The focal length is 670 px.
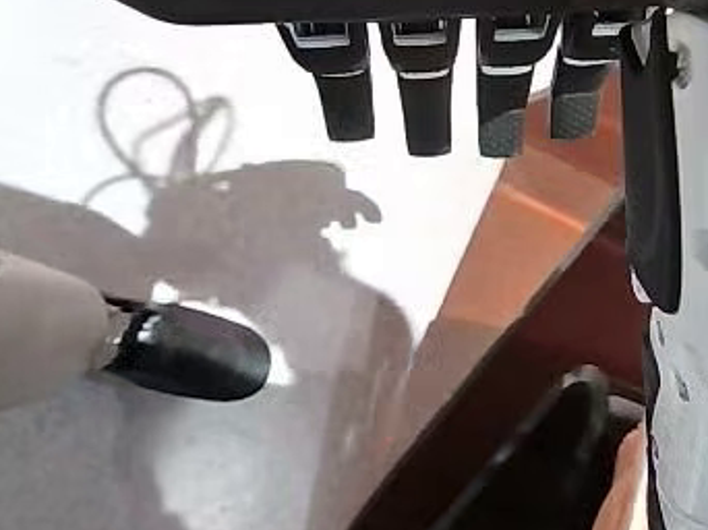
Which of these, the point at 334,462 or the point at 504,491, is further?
the point at 334,462

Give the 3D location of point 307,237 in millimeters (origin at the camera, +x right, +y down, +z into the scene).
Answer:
(-38, -25, 583)

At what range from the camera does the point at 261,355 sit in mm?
548

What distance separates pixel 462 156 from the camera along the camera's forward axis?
2.034ft

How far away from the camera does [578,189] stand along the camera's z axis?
643mm

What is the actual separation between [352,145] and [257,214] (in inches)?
4.03

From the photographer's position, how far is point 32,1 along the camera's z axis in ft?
1.834

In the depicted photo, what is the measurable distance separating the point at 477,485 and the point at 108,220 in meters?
0.351

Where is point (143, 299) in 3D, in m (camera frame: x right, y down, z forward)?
(-0.159, 0.024, 0.555)

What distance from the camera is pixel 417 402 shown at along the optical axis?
1.933ft

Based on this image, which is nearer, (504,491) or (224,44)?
(504,491)

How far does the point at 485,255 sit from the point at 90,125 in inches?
13.68

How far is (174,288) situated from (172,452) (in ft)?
0.401

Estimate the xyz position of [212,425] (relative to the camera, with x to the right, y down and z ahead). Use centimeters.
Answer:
(-10.6, 12.1, 55.7)

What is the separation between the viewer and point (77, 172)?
55.4 cm

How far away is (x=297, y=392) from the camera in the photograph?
0.570 m

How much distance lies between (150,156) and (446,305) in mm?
277

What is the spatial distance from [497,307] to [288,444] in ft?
0.700

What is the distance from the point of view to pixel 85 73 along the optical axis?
56.1 cm

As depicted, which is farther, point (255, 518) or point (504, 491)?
point (255, 518)

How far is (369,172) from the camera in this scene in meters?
0.599
